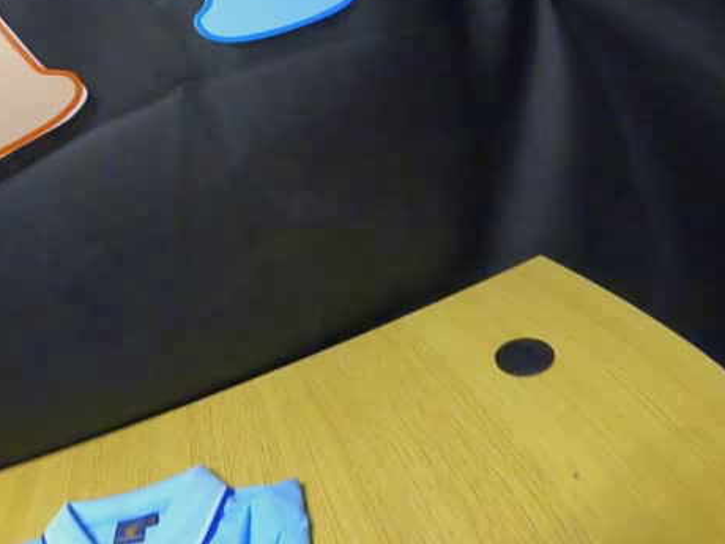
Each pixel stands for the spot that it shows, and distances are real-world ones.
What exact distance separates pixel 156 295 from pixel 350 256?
0.641 feet

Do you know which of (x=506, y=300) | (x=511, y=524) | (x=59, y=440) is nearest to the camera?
(x=511, y=524)

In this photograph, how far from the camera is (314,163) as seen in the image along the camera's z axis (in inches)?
18.19

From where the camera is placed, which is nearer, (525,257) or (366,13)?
(366,13)

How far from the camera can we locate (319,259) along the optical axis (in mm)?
491

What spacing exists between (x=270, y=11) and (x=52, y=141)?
24.2 cm

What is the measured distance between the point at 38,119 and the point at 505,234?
0.522 metres

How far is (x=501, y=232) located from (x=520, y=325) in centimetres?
16.3

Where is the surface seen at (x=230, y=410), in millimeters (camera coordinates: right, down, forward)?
(-121, 149, 451)

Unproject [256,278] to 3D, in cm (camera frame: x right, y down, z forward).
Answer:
(-10.0, 0.7, 46.6)

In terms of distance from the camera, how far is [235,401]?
0.462m

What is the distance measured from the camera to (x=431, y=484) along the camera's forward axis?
33.6 centimetres

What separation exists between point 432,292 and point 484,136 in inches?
8.37

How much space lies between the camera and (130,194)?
0.389 meters

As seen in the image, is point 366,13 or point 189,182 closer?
point 189,182

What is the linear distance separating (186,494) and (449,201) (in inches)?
16.63

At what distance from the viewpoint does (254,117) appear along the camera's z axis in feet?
1.393

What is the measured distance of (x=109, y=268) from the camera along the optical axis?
39.6 centimetres

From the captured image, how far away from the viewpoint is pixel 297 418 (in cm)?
42.7

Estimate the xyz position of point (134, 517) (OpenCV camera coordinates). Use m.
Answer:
(-0.166, 0.222, 0.325)

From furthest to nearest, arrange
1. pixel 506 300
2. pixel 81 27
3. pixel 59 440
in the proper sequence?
pixel 506 300 → pixel 59 440 → pixel 81 27

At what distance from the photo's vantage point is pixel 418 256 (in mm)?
551

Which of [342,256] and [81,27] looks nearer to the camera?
[81,27]
